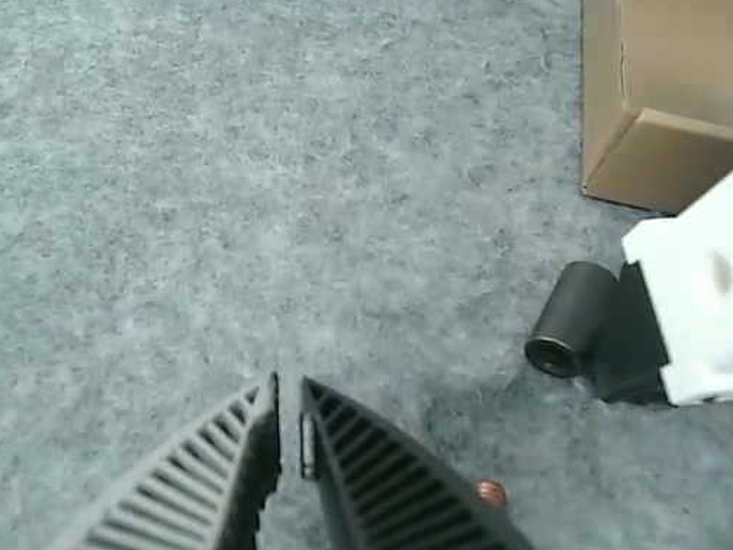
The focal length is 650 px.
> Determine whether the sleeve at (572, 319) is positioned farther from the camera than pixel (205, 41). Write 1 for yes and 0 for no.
0
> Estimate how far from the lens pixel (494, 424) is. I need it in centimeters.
18.8
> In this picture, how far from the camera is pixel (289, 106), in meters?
0.249
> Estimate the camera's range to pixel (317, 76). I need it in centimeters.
25.9
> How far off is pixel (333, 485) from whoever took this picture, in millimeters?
102
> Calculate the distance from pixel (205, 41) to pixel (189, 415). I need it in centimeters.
15.7
